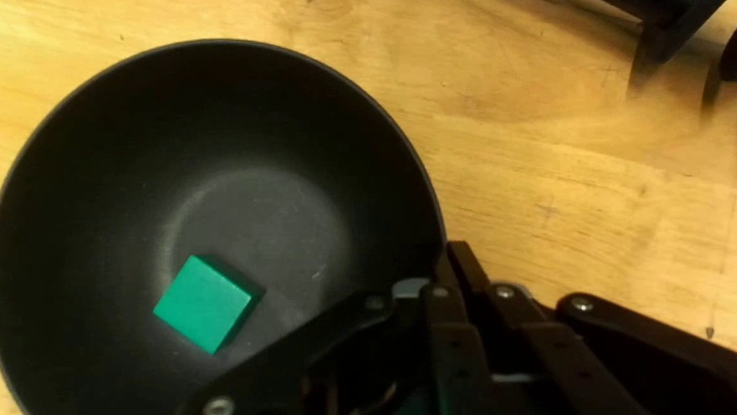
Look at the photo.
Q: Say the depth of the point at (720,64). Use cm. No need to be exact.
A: approximately 25 centimetres
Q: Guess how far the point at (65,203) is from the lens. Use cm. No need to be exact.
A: approximately 18 centimetres
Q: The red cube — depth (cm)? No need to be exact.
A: There isn't a red cube in this view.
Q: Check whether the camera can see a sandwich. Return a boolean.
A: false
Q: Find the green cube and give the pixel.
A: (203,304)
